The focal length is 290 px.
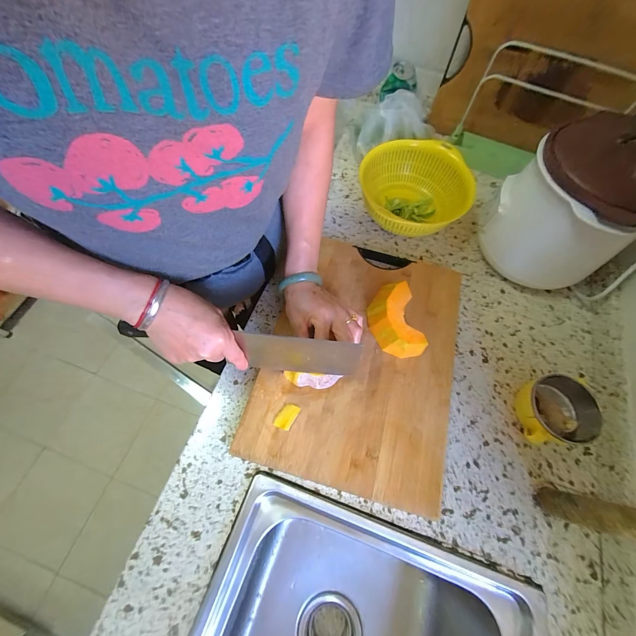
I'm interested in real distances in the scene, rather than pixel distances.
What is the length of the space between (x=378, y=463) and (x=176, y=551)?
0.285 m

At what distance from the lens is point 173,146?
0.669 ft

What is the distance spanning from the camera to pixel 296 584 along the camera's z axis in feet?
1.725

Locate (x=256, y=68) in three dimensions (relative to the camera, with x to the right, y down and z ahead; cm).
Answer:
(-4.1, -16.6, 19.1)

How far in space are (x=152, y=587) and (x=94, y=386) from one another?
1.116m

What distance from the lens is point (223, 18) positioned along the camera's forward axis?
0.165 m

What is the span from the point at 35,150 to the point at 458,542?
0.579 meters

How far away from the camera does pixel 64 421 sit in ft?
3.712

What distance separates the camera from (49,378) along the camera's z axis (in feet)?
3.907

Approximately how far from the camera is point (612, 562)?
36.9 centimetres

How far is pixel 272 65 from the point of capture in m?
0.195

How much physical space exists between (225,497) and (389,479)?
0.227m

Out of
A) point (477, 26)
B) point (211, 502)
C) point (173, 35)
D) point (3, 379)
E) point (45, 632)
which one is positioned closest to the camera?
point (173, 35)

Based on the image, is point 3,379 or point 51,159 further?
point 3,379

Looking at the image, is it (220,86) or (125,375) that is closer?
(220,86)

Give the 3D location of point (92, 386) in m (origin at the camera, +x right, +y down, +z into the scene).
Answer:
(-0.941, 0.284, 1.200)

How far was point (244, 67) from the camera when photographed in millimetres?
188

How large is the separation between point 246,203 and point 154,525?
1.387 feet

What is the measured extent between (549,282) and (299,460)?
504 mm

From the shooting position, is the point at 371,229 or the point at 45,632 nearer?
the point at 371,229

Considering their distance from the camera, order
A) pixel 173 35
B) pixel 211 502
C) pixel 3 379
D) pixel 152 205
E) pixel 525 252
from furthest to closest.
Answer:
pixel 3 379
pixel 525 252
pixel 211 502
pixel 152 205
pixel 173 35

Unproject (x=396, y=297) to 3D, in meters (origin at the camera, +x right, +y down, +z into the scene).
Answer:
(0.124, -0.032, 0.454)

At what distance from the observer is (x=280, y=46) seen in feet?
0.623
